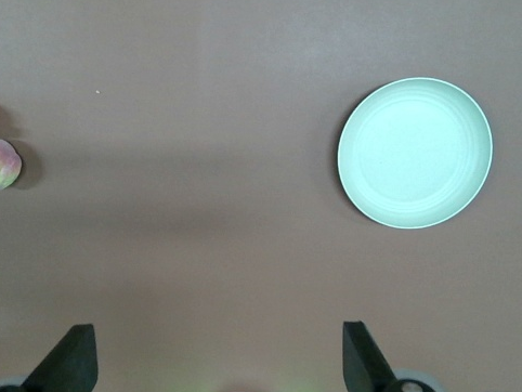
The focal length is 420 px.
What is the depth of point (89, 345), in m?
0.144
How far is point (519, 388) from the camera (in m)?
0.707
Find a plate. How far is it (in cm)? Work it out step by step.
Location: (416, 139)
Edges: (338, 153), (492, 153)
Apparent size = 492 - 338 = 154 px
True size ≈ 22.2 cm
Depth = focal length × true size / apparent size = 420 × 22.2 / 154 = 60.5 cm
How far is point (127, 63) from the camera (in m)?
0.626
